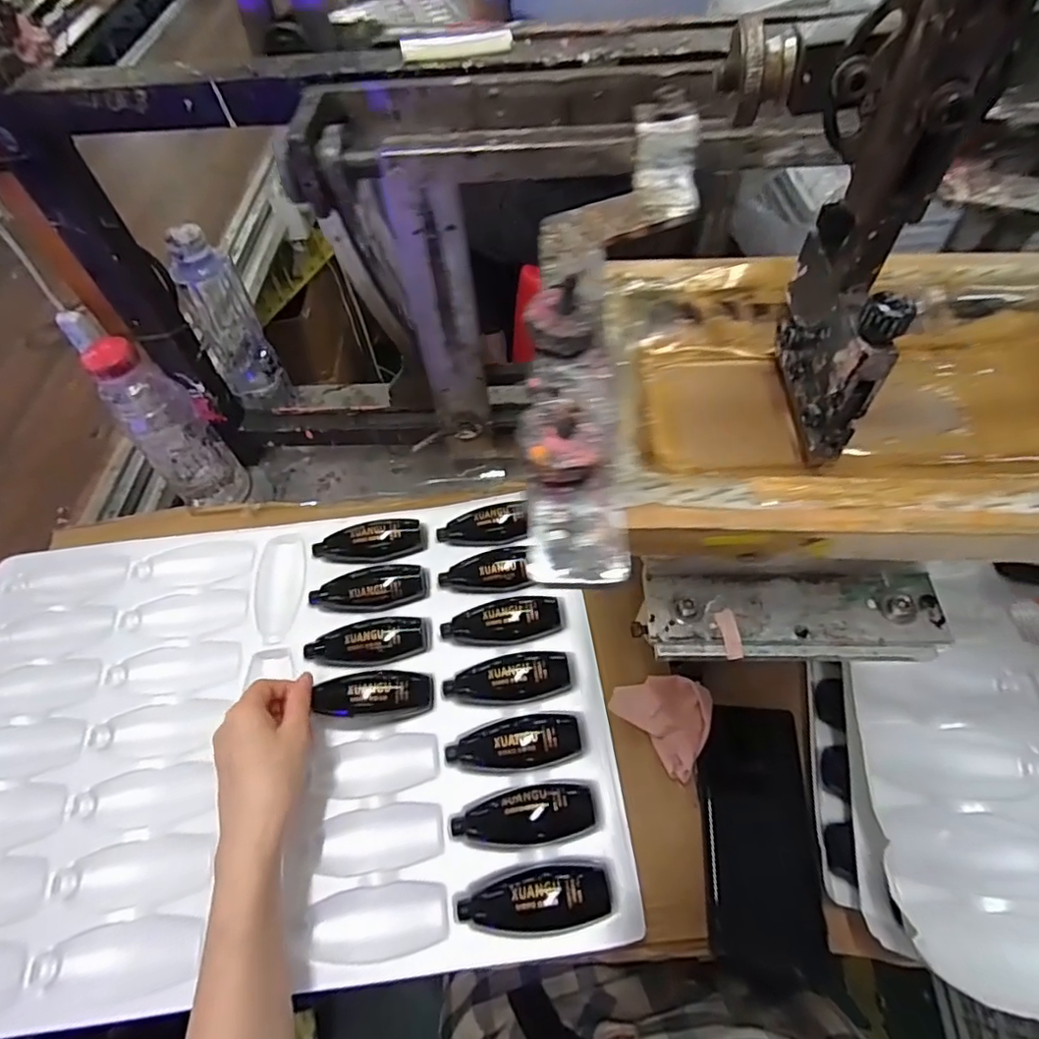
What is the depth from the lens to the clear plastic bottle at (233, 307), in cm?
57.1
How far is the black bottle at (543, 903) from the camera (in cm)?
39.4
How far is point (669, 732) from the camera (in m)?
0.45
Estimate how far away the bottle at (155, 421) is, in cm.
55.1
